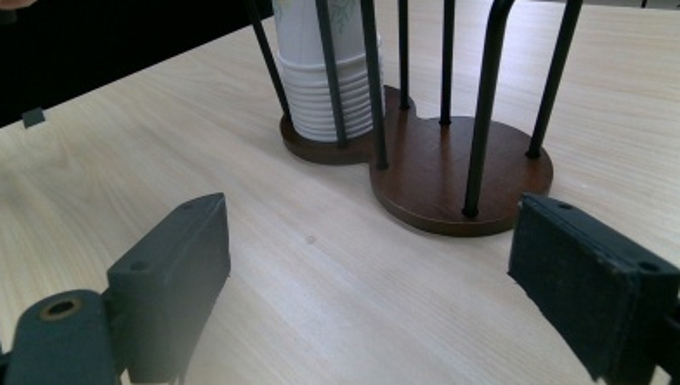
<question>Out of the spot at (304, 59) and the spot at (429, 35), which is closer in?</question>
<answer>The spot at (304, 59).</answer>
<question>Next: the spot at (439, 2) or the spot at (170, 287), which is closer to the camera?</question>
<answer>The spot at (170, 287).</answer>
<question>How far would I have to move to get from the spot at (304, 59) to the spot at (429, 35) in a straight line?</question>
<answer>24.6 cm.</answer>
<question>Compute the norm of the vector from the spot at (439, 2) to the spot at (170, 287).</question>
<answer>54.7 cm.</answer>
